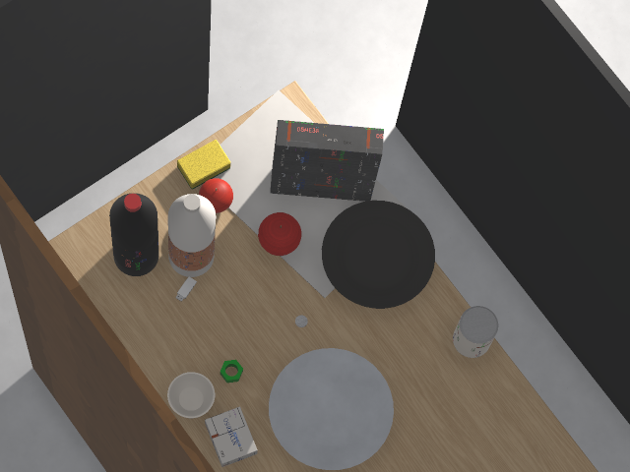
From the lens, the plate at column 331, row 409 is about 3.94 m away.
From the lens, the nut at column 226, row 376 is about 3.93 m away.
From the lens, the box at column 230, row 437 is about 3.88 m away.
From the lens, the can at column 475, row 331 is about 3.89 m away.
